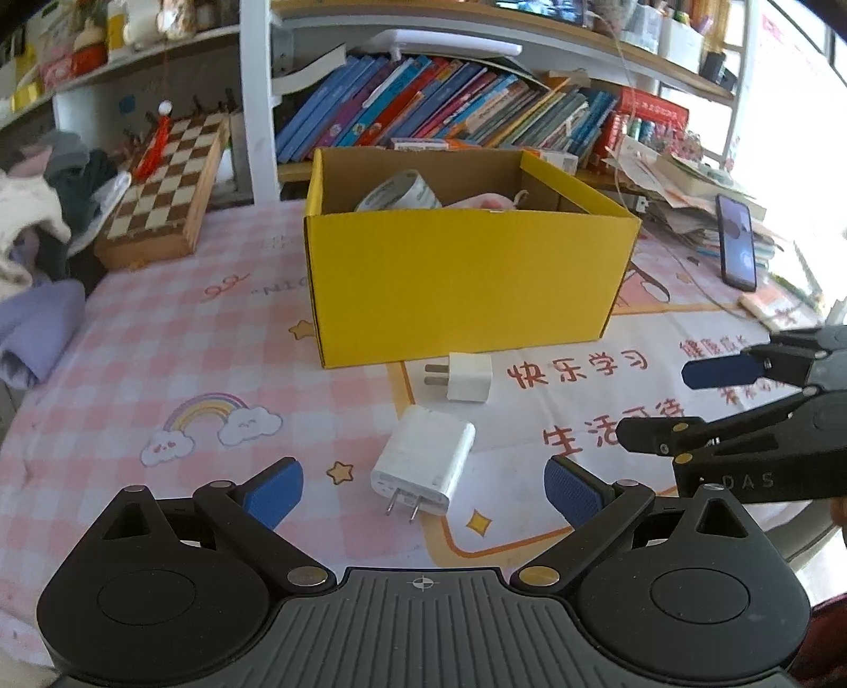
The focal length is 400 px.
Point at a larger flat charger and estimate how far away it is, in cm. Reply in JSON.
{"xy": [424, 466], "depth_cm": 20.1}
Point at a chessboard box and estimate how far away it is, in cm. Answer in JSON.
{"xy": [164, 201], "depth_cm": 39.7}
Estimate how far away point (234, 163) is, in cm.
56.0
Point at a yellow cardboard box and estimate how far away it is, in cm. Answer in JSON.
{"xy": [466, 281], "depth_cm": 26.0}
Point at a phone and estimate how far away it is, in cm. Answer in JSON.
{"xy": [737, 249], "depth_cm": 46.8}
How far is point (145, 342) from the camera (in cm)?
29.8
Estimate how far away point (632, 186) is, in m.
0.568
